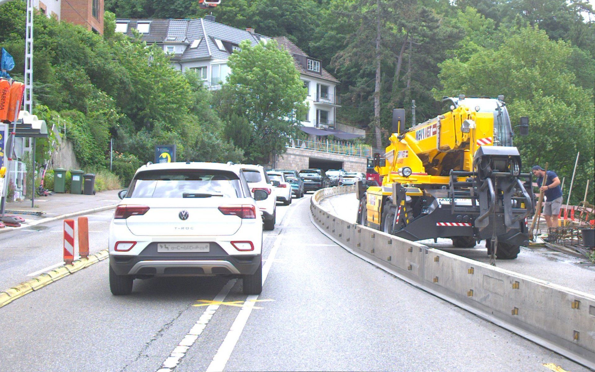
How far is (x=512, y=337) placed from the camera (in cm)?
971

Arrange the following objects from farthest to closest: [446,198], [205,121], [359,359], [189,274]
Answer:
[205,121], [446,198], [189,274], [359,359]

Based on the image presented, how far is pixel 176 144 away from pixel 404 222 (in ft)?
158

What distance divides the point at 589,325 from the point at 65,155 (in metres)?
44.0

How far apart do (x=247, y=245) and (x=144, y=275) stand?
3.74ft

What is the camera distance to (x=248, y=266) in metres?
11.5

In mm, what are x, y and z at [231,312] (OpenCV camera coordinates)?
(-671, 1342, 11049)

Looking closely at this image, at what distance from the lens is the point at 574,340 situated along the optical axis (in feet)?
28.6

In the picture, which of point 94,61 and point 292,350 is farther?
point 94,61

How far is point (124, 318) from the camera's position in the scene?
10665mm

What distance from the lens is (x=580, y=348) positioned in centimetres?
854

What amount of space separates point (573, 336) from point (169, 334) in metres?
3.56

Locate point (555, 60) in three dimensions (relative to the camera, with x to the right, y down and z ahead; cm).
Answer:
(1406, -655, 5747)

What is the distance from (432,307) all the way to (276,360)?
3900mm

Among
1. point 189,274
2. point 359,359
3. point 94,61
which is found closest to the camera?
point 359,359

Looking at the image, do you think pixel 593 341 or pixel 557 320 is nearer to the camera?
pixel 593 341

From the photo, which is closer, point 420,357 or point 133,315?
point 420,357

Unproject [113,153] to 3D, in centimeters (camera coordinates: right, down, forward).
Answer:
(-998, -158, 5830)

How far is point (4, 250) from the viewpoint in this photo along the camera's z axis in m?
19.0

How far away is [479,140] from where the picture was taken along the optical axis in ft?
57.9

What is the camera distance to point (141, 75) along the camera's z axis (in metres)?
64.7

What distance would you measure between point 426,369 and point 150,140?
56.7 metres

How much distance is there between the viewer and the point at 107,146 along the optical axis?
5813 centimetres
